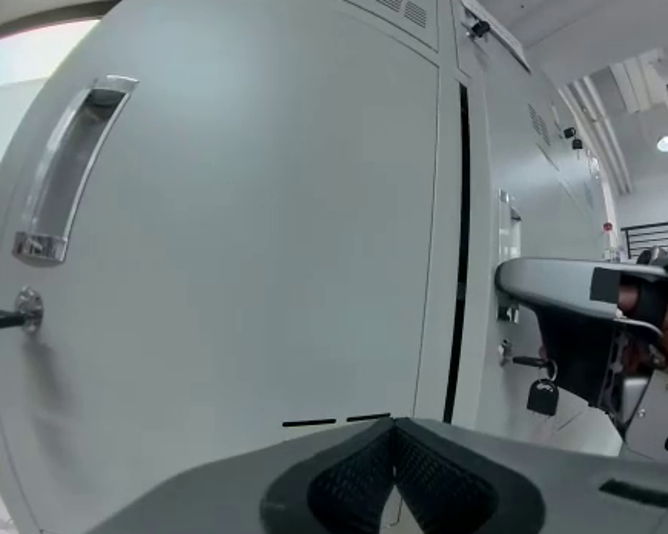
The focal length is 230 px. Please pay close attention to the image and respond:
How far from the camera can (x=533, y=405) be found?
0.368 feet

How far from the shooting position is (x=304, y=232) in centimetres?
12.4

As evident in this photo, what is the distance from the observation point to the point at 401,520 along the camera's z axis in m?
0.11

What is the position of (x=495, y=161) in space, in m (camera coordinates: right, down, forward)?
(0.159, -0.117, 0.199)

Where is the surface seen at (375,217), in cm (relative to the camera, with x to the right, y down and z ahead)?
(2.4, -3.1, 13.9)

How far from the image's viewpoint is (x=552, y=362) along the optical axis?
0.11 meters

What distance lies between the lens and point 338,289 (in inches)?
4.92

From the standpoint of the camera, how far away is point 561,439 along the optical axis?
195mm

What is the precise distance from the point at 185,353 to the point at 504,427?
263mm

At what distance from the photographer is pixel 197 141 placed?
0.11 meters

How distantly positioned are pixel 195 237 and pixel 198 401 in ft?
0.25

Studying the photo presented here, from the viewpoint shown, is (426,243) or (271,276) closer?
(271,276)

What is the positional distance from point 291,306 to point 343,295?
0.093 ft

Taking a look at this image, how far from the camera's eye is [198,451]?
0.288ft

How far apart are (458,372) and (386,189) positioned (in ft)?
0.45

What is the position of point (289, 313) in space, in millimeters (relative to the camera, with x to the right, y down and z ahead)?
(-22, 23, 115)

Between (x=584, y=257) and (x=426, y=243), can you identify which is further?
(x=584, y=257)

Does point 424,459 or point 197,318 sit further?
point 197,318

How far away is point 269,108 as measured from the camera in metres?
0.13

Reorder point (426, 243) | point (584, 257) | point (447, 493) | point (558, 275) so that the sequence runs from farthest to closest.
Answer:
point (584, 257) > point (426, 243) > point (558, 275) > point (447, 493)

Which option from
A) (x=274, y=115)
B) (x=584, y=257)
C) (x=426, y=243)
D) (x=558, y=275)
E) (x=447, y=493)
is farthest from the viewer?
(x=584, y=257)

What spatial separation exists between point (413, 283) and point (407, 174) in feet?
0.25

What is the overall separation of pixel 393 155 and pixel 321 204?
0.218ft
